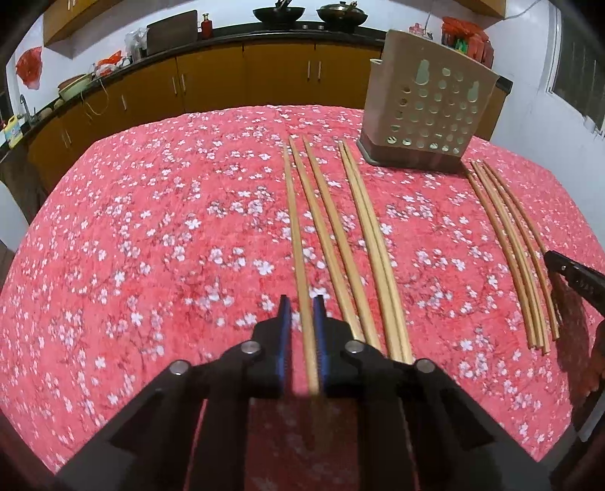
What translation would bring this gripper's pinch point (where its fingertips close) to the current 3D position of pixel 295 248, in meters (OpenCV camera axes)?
(-0.004, -0.033, 0.026)

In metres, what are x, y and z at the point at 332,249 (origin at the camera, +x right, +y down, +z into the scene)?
(0.020, 0.002, 0.152)

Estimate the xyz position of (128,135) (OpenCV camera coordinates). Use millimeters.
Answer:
(-301, -193, 286)

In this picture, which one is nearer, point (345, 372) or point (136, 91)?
point (345, 372)

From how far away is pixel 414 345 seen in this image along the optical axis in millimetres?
116

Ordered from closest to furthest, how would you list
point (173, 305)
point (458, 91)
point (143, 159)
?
1. point (173, 305)
2. point (458, 91)
3. point (143, 159)

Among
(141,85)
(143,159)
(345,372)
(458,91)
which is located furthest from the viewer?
(141,85)

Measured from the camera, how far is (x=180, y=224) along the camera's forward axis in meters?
0.17

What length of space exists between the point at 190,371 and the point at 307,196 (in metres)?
0.15

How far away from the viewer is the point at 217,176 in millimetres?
204

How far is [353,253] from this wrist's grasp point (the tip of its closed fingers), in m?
0.05

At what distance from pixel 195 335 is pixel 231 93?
4.443ft

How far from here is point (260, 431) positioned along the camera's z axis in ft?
0.28

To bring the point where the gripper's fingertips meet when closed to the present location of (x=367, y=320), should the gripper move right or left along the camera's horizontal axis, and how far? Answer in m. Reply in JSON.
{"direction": "right", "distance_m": 0.038}

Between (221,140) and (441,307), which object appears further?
(221,140)

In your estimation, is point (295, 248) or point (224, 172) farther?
point (224, 172)

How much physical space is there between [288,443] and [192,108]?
149.0 centimetres

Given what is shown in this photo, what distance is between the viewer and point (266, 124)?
0.903 feet

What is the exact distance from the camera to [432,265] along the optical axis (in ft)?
0.49

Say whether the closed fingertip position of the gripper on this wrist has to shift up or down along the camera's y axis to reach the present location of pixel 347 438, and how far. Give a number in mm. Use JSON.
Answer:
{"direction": "down", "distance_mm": 62}

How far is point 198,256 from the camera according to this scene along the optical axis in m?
0.15

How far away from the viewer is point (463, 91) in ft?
0.48

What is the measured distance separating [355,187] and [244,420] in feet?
0.60

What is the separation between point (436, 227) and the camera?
0.568 feet

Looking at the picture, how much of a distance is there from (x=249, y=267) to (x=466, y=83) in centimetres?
25.8

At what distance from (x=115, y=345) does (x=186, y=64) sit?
1.39 meters

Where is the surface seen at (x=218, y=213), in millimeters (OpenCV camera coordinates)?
(-65, -26, 174)
